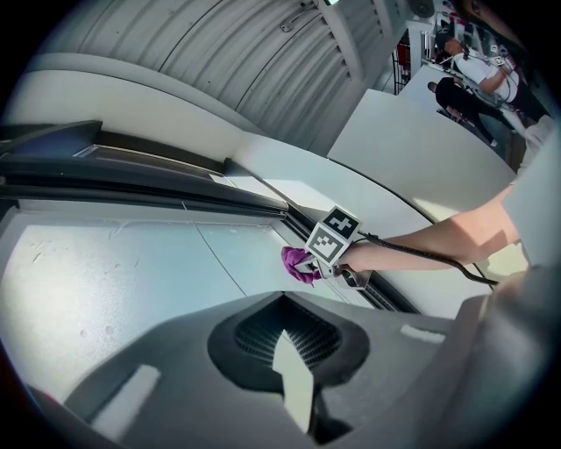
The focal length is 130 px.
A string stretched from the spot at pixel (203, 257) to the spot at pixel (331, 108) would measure 247 cm.
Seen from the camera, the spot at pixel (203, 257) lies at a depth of 25 cm.
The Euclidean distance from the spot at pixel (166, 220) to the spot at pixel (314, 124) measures 215 cm.
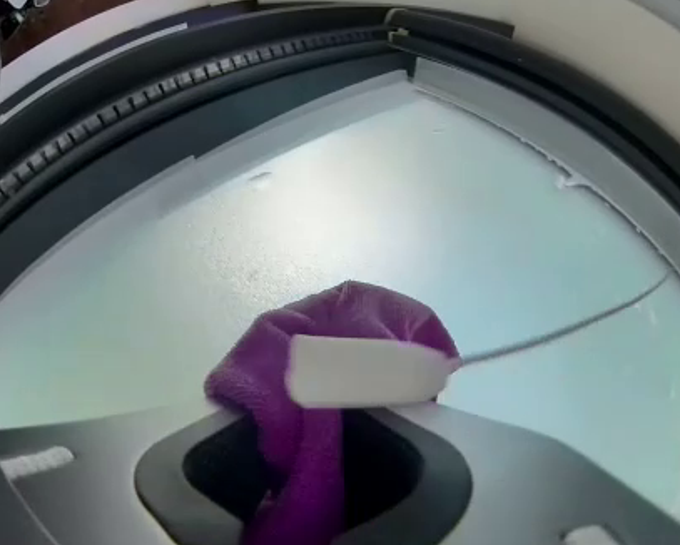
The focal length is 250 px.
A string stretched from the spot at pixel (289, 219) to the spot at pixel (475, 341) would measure 16 cm.
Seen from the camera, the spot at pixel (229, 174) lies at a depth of 22 cm.
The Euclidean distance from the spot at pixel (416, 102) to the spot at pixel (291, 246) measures 30 cm.
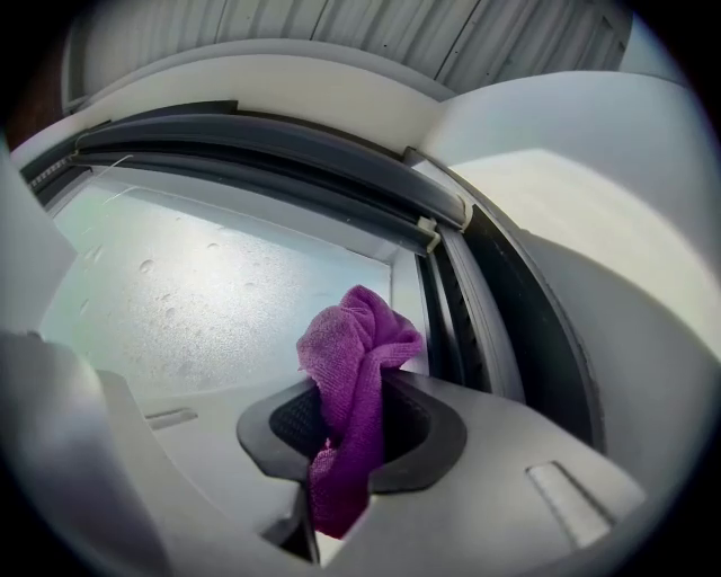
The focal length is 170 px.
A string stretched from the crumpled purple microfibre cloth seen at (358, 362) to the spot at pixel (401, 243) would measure 11 cm.
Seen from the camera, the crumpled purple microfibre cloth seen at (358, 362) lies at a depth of 9 cm.
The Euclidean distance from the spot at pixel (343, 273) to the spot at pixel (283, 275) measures 7 cm.
